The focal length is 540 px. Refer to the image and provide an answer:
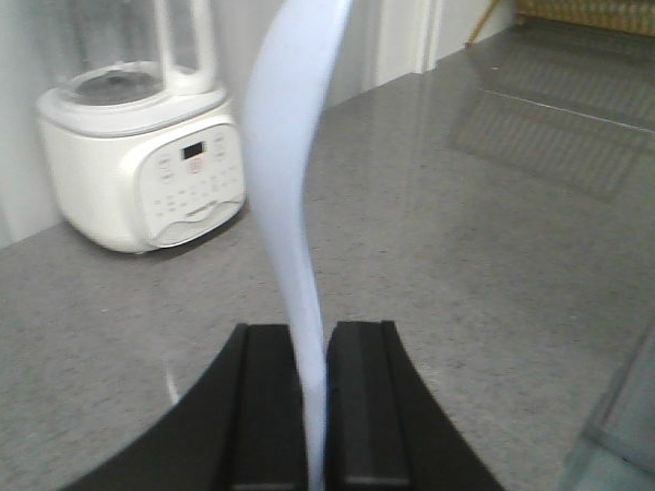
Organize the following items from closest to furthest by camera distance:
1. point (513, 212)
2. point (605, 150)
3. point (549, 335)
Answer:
point (549, 335) < point (513, 212) < point (605, 150)

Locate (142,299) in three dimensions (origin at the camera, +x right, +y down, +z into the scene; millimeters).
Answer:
(-203, 59, 590)

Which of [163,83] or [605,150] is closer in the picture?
[163,83]

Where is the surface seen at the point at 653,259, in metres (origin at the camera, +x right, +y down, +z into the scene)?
(0.389, 0.016, 0.661)

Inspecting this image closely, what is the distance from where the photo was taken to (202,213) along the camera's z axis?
0.64 m

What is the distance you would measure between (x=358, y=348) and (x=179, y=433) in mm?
38

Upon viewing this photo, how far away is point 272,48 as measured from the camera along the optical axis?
0.283 feet

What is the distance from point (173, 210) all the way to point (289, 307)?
0.54 metres

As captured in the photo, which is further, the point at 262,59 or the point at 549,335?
the point at 549,335

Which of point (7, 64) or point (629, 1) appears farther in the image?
point (629, 1)

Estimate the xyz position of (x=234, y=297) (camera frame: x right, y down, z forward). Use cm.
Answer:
(-10.3, 5.8, 59.7)

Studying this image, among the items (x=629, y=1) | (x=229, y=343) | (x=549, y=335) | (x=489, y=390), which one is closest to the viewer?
(x=229, y=343)

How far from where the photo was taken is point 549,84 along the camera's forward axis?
112.5cm

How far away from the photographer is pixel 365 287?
24.10 inches

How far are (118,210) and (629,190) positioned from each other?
69.0 centimetres

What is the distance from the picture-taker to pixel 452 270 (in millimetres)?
639

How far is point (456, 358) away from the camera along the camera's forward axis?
0.53 m

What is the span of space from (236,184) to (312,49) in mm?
597

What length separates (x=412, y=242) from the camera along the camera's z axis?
26.79 inches

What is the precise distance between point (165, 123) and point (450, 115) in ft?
1.97

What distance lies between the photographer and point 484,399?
1.622ft

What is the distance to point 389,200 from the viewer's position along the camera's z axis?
76.2cm

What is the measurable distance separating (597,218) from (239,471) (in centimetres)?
75.2
